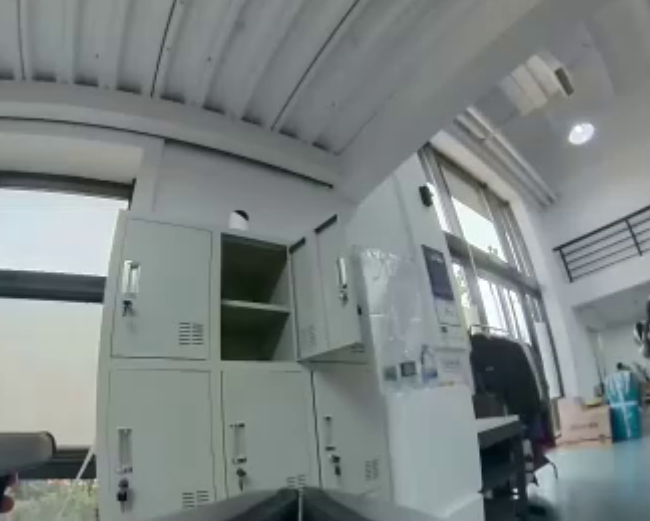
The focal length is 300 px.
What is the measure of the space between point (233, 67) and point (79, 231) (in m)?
1.199

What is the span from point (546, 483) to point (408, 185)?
115.05 inches

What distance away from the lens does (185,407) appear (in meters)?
0.655

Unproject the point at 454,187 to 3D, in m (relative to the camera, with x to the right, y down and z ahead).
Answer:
(1.873, -1.114, 4.406)

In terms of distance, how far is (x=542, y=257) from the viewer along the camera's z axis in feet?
15.824

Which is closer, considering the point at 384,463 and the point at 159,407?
the point at 159,407

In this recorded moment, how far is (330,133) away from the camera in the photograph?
2.020m

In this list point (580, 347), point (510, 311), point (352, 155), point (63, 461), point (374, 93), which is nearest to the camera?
point (63, 461)

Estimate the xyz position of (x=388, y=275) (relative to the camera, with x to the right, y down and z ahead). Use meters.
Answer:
(0.296, 0.065, 1.423)

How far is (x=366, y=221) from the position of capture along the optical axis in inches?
86.94

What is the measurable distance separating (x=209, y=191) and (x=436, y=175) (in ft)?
11.082

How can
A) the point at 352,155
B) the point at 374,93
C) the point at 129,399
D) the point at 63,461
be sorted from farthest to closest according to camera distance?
the point at 352,155
the point at 374,93
the point at 63,461
the point at 129,399

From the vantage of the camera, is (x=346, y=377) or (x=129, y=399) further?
(x=346, y=377)

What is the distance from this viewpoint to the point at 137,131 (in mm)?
1484

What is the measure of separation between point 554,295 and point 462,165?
2601 millimetres

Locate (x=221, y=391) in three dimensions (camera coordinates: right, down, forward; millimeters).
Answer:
(-278, 345, 727)

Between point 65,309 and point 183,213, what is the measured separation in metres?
0.763

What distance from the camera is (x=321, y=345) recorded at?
860mm

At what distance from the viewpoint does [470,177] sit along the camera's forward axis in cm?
503.9

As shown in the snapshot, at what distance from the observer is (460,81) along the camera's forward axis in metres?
1.439

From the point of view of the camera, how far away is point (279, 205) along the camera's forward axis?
71.64 inches

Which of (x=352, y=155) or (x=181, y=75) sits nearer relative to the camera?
(x=181, y=75)

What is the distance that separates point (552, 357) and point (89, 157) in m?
6.043
